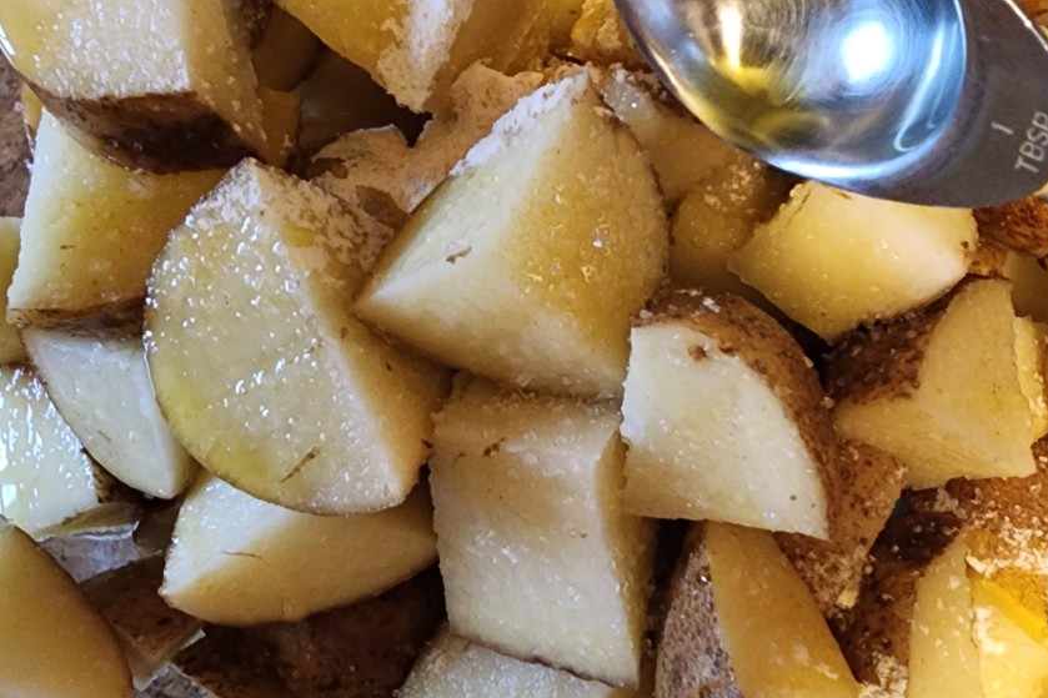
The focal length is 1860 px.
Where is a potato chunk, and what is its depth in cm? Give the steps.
Position in the image: (284, 350)
Opposite edges: (211, 194), (359, 512)
Size in pixels = √((359 − 211)² + (512 − 194)²) = 351 px
Actual size ≈ 4.6 cm
Depth = focal length × actual size ÷ size in pixels = 1860 × 4.6 ÷ 351 = 24.4 cm
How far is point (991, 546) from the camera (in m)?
0.270
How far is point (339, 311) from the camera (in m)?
0.244
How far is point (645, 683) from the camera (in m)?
0.259
